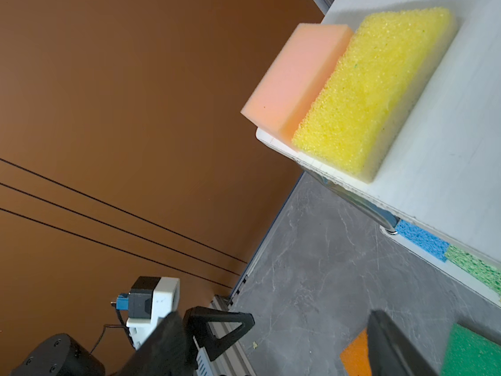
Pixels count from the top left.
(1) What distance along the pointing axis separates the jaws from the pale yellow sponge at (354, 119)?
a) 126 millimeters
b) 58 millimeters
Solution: a)
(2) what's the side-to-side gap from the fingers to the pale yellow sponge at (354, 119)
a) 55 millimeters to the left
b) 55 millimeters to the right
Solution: b)
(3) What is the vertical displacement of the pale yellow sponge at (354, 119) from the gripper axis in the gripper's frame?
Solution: 17 millimeters up
